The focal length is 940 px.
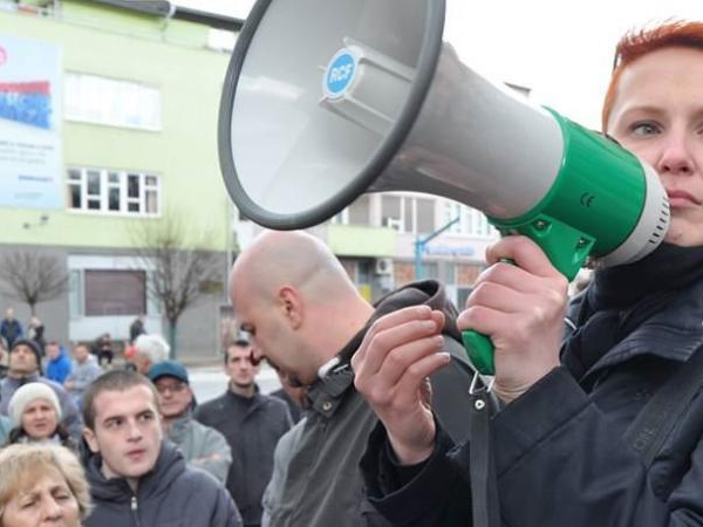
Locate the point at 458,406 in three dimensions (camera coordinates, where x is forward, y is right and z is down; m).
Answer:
(1.70, 0.19, 0.26)

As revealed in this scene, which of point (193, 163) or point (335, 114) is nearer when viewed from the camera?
point (335, 114)

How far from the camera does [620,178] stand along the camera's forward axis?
3.87 feet

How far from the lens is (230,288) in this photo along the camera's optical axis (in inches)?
119

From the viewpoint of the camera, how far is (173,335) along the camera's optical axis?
1196 inches

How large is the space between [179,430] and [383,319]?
4.70 metres

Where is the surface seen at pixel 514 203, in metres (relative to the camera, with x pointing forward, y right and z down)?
(1.14, 0.20, -0.07)

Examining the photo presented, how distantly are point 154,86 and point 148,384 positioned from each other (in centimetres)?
2844

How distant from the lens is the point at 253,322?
2.83 metres

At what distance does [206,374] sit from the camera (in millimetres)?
26490

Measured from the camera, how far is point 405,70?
3.72ft

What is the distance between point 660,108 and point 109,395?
320 cm

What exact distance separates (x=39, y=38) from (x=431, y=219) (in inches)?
714

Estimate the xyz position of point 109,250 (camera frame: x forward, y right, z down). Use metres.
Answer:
(30.56, -7.86, -0.44)

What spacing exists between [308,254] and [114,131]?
2916 cm

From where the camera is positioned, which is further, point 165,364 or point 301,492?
point 165,364

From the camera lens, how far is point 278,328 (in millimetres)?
2779

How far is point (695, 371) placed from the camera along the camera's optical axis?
1211 mm

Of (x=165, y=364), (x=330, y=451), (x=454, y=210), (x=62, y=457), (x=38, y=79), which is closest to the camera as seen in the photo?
(x=330, y=451)

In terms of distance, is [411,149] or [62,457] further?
[62,457]

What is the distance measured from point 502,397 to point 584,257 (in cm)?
21

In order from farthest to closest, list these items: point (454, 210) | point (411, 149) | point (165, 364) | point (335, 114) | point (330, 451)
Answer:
point (454, 210) > point (165, 364) > point (330, 451) > point (335, 114) > point (411, 149)

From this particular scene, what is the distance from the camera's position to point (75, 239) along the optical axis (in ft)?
97.2
